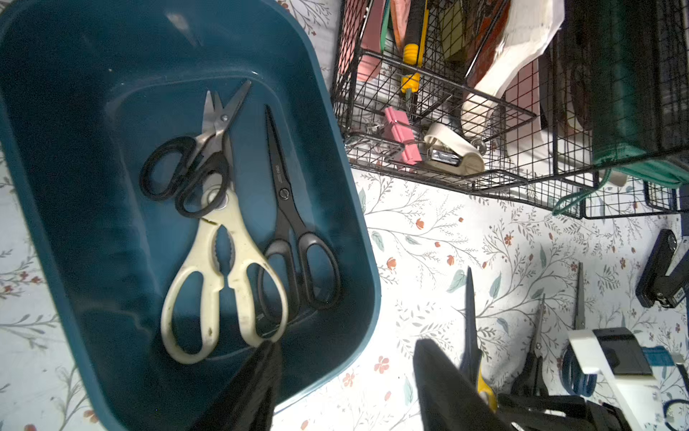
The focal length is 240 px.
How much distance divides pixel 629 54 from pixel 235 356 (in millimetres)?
400

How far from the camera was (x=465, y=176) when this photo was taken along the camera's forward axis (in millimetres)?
237

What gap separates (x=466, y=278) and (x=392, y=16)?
0.269m

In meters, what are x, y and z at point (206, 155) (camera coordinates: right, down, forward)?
(-0.109, -0.044, 0.191)

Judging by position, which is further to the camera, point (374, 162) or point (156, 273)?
point (374, 162)

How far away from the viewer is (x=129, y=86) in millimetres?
182

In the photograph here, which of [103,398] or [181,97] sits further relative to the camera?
[181,97]

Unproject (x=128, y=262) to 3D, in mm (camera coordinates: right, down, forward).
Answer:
(-148, 31, 165)

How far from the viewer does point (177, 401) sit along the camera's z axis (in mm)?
152

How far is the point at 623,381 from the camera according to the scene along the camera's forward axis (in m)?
0.205

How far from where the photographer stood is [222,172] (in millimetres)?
188

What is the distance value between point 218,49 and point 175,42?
0.028m

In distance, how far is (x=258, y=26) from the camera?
0.567 feet

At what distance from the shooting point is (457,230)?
0.918ft

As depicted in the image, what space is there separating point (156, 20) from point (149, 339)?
0.199m

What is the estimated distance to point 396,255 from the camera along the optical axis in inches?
9.89

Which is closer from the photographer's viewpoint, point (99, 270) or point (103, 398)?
point (103, 398)

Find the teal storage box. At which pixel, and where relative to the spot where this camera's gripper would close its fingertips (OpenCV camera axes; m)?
[75, 194], offset (-0.154, -0.061, 0.042)
